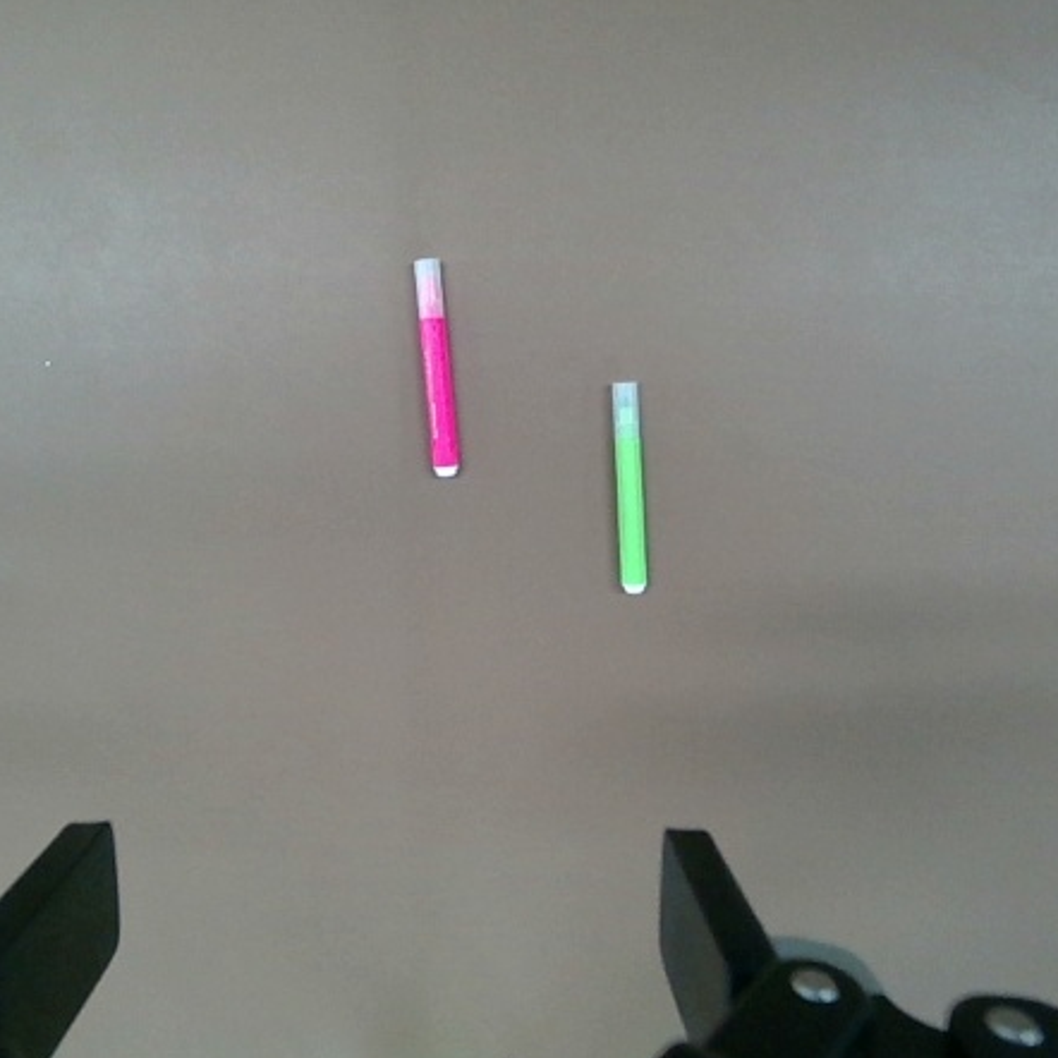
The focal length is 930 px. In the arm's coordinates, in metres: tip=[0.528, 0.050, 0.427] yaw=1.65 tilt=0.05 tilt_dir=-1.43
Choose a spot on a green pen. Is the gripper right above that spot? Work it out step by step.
Green pen: at (628, 398)
Going straight down, the gripper lands at: (470, 529)
Gap right in the image ~ 0.099 m
Gap up in the image ~ 0.081 m
Image right, in the arm's axes = (cos(yaw), sin(yaw)) = (cos(1.65), sin(1.65)) = (-0.079, 0.997)
Image up, in the arm's axes = (-sin(yaw), cos(yaw)) = (-0.997, -0.079)
Move = gap right * image right + gap up * image up = 0.099 * (-0.079, 0.997) + 0.081 * (-0.997, -0.079) = (-0.089, 0.092) m
Goal = tip + move = (0.528, 0.050) + (-0.089, 0.092) = (0.439, 0.142) m
Length of the move = sqrt((-0.089)**2 + 0.092**2) = 0.128 m
Lined up (within 0.02 m)? 0.128 >= 0.02, so no
